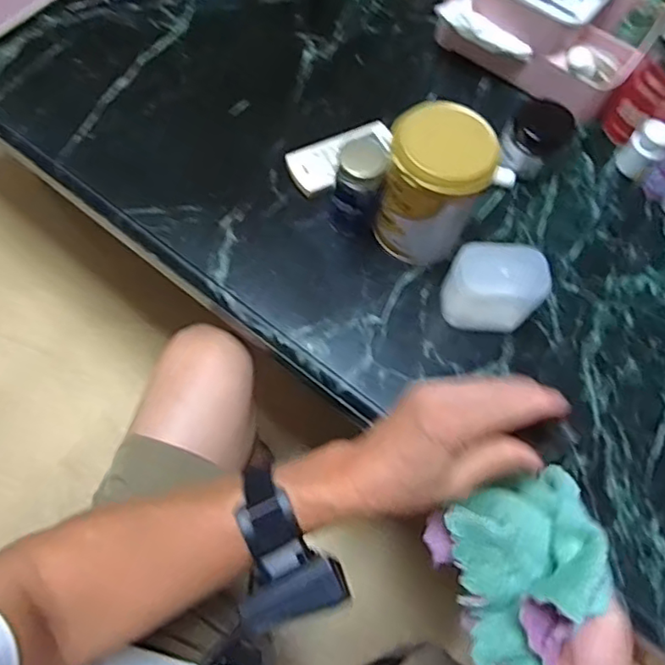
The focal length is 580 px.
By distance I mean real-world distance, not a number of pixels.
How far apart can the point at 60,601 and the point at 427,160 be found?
16.78 inches

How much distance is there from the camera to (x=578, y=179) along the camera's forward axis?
2.276 ft

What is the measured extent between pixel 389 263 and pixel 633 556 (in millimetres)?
346

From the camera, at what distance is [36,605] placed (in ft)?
1.163

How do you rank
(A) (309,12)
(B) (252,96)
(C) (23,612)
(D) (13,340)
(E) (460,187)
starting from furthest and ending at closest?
(D) (13,340), (A) (309,12), (B) (252,96), (E) (460,187), (C) (23,612)

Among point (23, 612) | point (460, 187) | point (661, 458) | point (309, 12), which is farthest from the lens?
point (309, 12)

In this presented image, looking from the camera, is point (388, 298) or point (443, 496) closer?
point (443, 496)

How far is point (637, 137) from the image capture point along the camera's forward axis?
674mm

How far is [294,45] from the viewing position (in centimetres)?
74.5

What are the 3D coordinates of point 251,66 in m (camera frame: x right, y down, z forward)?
(-0.106, -0.348, 0.722)

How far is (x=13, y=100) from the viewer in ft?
2.231

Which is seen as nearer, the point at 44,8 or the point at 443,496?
the point at 443,496

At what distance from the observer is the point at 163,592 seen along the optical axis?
392 millimetres

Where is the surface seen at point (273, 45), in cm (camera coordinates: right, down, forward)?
(-8.0, -38.6, 74.0)

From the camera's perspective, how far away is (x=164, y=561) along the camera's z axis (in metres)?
0.393

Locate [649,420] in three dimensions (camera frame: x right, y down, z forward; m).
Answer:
(0.308, 0.083, 0.582)

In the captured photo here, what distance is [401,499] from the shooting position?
397 millimetres

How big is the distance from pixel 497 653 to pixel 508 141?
51.9cm

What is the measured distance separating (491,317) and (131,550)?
0.381 metres

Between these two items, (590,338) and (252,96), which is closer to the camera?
(590,338)

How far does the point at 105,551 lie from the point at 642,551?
17.56 inches

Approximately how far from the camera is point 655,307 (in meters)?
0.635

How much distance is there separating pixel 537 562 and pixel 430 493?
0.099 m
